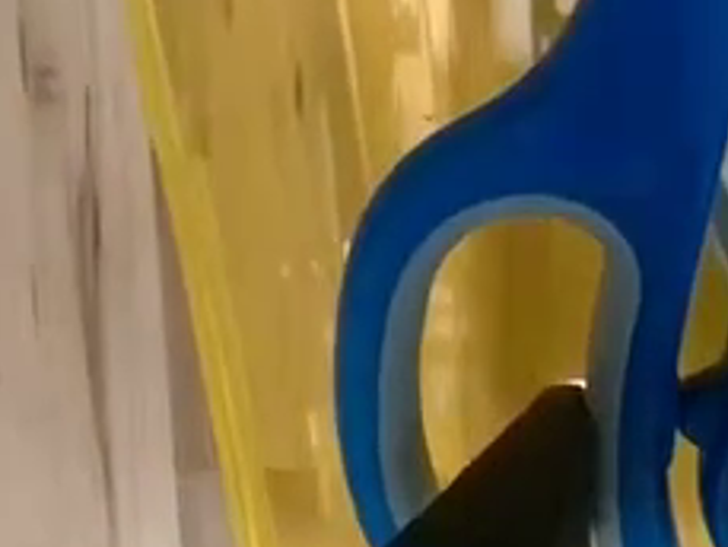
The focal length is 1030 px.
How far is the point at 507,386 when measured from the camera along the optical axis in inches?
5.84

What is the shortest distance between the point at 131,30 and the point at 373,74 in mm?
34

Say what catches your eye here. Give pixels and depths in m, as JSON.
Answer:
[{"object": "blue scissors", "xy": [634, 93], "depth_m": 0.086}]

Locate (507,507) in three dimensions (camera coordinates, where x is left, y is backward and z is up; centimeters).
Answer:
(-1.1, -7.5, -1.7)

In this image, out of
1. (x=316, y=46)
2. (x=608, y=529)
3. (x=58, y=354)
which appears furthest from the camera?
(x=58, y=354)

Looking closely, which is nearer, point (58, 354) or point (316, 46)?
point (316, 46)

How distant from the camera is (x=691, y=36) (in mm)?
83

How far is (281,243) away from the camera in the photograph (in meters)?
0.152

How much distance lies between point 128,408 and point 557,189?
0.094m

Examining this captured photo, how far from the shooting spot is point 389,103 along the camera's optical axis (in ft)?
0.471

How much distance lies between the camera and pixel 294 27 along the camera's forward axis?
0.475ft

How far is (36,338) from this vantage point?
167 millimetres

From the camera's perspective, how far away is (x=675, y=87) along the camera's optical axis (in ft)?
0.277

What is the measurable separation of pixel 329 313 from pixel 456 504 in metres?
0.077

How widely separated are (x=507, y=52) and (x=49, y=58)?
6.5 centimetres

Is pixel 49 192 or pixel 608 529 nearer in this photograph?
pixel 608 529

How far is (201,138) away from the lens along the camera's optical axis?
15.2cm

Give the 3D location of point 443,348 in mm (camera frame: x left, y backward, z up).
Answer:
(-12, -149, -11)
